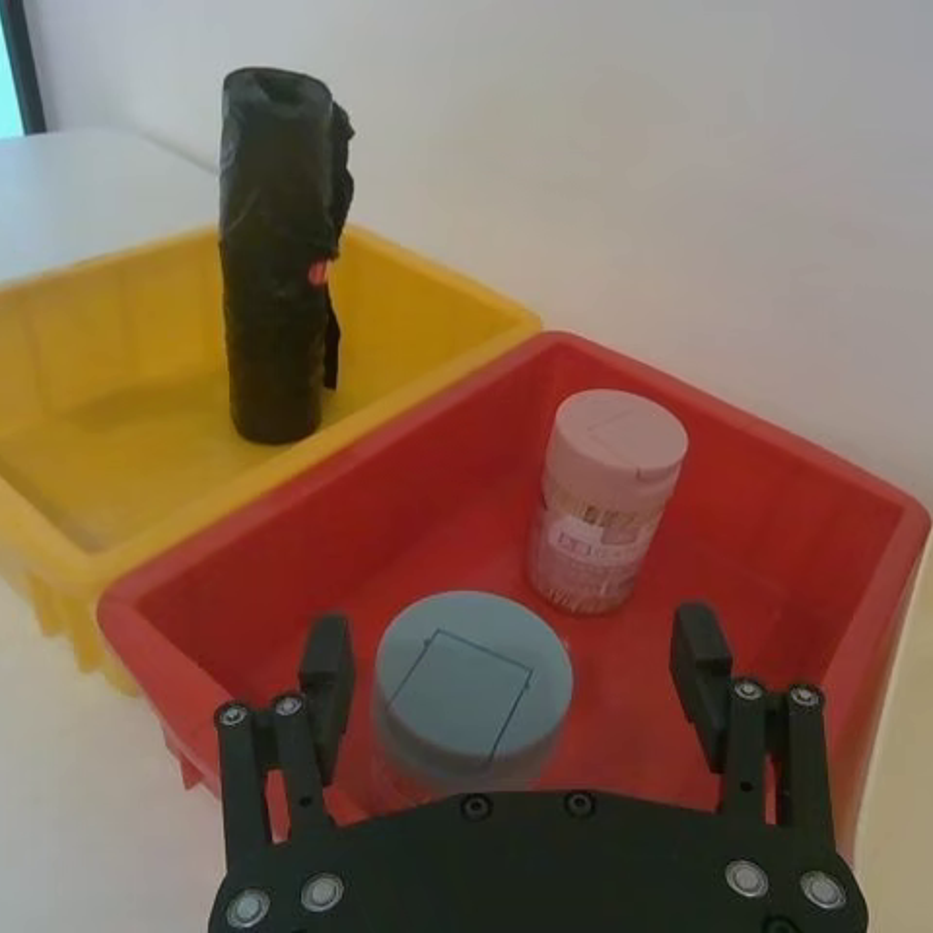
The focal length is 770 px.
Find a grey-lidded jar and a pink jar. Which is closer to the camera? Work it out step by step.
Grey-lidded jar: pixel (469, 677), depth ~ 18.6 cm
Pink jar: pixel (605, 498), depth ~ 27.3 cm
Depths: 18.6 < 27.3
Closer: grey-lidded jar
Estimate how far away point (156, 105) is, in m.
0.649
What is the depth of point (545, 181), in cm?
42.5
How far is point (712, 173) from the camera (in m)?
0.361
